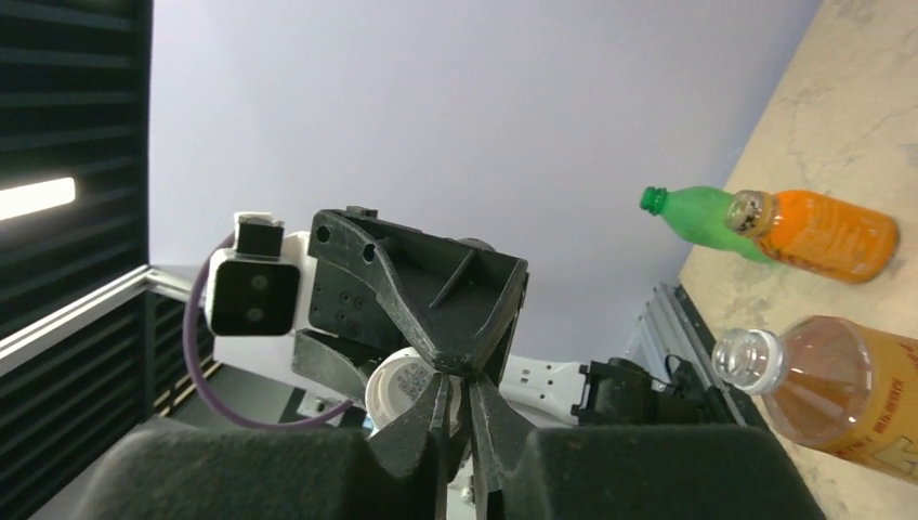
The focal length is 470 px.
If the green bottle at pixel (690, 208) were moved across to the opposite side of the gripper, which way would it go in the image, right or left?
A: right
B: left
B
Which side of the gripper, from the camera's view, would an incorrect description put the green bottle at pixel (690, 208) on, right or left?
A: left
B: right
A
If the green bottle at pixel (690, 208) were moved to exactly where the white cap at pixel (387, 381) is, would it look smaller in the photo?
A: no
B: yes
A
